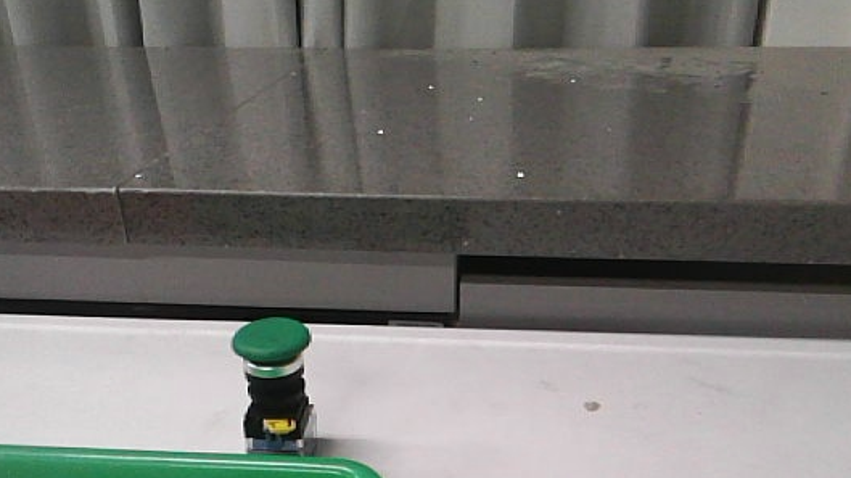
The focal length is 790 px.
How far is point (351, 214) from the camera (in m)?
0.51
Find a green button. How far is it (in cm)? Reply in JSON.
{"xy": [277, 338], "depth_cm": 38.6}
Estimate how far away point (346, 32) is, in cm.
115.0
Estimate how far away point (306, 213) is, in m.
0.52
